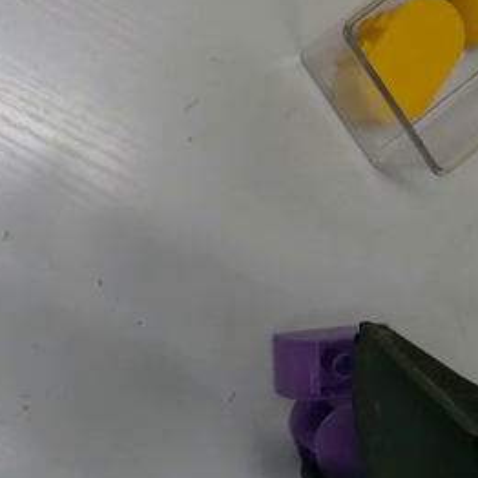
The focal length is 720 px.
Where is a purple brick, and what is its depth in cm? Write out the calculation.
Position in the image: (311, 358)
Edge pixels: (314, 329), (314, 398)
Size in pixels = 398 − 329 = 69 px
Real size ≈ 3.5 cm
Depth = focal length × real size / size in pixels = 720 × 3.5 / 69 = 36.5 cm
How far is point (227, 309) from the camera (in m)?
0.37
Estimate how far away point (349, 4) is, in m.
0.36
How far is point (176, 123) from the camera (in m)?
0.36
